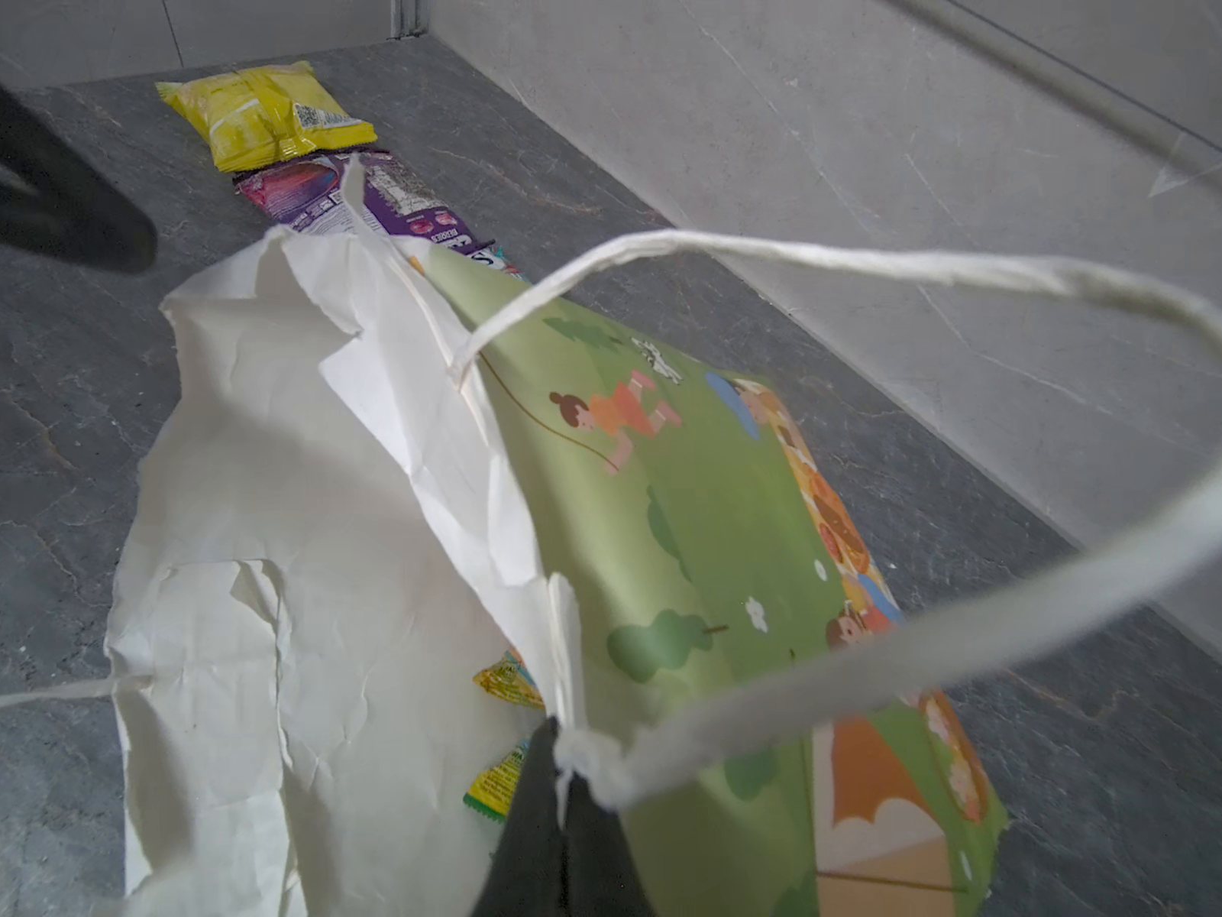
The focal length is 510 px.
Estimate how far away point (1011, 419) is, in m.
0.446
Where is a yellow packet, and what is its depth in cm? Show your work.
Location: (264, 112)
Edge pixels: (259, 67), (274, 162)
Size in pixels = √((274 − 259)² + (162 − 67)²) = 96 px
Physical size ≈ 8.1 cm
Distance from the camera = focal length × physical size ÷ size in pixels = 510 × 8.1 ÷ 96 = 43.0 cm
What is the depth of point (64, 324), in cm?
31.8
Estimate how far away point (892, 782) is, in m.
0.145
